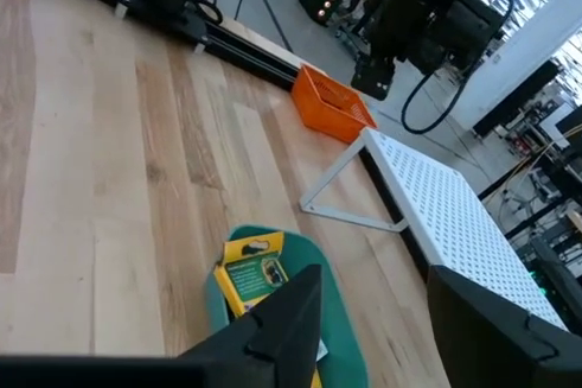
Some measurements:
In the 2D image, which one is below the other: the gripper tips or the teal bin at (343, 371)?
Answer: The teal bin at (343, 371).
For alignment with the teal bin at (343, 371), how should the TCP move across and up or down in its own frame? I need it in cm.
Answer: Left 0.8 cm, down 17.5 cm.
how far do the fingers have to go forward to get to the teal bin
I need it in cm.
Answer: About 15.5 cm.
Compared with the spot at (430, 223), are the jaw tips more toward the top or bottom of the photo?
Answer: Bottom.
